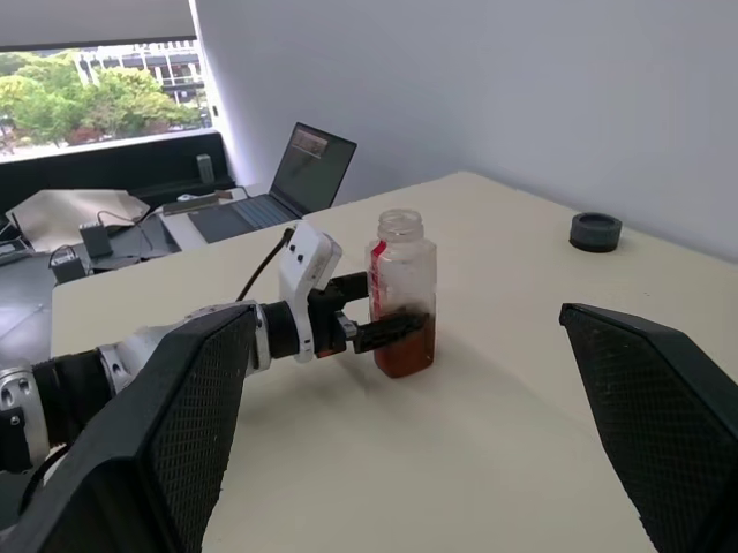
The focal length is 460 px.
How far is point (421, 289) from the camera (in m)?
0.384
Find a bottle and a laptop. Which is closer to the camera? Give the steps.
Bottle: at (400, 258), depth ≈ 36.4 cm
Laptop: at (316, 160), depth ≈ 97.9 cm
Depths: 36.4 < 97.9
Answer: bottle
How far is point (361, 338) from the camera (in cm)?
37.9
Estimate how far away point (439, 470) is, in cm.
34.5
